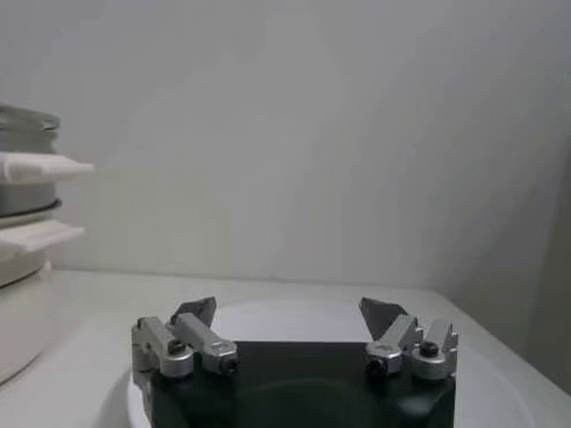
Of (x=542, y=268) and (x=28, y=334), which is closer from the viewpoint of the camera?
(x=28, y=334)

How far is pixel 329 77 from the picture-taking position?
60.0 cm

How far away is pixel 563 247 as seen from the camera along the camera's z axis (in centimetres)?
65.7

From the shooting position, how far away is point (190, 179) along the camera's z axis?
0.617m

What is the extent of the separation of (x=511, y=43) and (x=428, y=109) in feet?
0.521

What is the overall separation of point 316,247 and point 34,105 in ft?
1.700

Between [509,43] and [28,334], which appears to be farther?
[509,43]

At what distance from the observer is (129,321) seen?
455 mm

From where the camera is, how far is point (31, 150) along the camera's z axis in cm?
30.8

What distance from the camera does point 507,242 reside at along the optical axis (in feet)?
2.138

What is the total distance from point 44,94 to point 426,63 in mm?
611

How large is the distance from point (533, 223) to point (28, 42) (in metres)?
0.875

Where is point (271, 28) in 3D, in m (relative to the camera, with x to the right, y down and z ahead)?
(-0.022, -0.287, 0.588)

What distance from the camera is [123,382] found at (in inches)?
13.32

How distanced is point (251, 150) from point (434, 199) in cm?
31.0

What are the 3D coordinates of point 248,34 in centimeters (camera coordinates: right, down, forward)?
(-5.9, -27.9, 59.0)

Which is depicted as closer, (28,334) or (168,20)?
(28,334)

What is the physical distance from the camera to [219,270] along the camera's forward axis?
0.637 metres

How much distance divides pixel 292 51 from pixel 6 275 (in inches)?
19.09

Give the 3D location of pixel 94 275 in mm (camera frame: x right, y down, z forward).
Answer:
(-312, 100, 607)

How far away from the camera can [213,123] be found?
60.9 cm
